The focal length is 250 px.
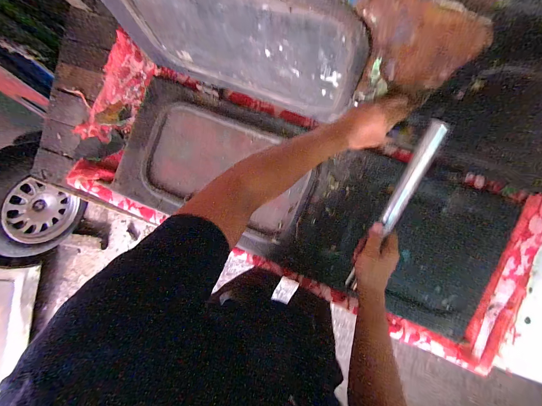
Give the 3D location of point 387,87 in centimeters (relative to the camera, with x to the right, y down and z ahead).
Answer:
(20.3, -20.2, 44.2)

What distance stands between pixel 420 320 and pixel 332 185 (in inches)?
15.68

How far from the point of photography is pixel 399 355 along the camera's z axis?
1.290 meters

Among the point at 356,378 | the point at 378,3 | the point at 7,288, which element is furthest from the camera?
the point at 7,288

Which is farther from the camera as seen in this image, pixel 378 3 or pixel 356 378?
pixel 356 378

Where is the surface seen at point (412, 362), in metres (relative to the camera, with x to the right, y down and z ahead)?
(0.711, 0.799, 1.273)

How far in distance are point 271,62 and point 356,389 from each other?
23.95 inches

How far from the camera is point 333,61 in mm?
431

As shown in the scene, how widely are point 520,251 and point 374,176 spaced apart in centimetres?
35.8

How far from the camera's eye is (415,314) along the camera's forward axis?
629mm

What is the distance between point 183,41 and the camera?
0.547 meters

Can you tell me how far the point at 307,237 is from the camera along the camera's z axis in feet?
2.161

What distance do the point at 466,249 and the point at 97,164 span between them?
1030mm

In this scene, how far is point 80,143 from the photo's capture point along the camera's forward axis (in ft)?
2.516

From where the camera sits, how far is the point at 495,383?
51.04 inches

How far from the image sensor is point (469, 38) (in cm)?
31.2

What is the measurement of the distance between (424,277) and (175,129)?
29.82 inches

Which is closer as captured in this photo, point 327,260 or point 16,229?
point 327,260

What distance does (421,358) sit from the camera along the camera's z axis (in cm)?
125.9

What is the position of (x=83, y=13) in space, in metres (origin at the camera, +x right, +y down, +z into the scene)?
(-0.561, -0.568, 0.763)

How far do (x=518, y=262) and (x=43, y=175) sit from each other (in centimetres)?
132.1

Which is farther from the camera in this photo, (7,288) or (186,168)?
(7,288)

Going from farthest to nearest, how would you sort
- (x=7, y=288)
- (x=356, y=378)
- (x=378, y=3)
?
(x=7, y=288), (x=356, y=378), (x=378, y=3)
